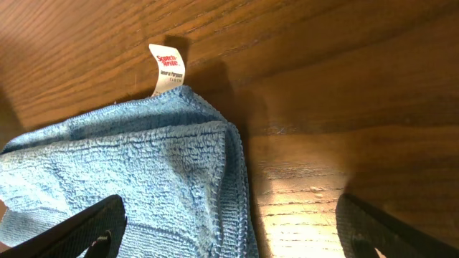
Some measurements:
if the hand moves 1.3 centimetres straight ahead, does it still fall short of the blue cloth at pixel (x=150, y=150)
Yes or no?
yes

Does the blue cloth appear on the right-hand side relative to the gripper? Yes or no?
no

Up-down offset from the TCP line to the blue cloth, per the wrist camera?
up: 1.1 centimetres

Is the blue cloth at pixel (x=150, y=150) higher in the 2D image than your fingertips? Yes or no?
yes

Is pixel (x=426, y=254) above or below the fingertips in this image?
below

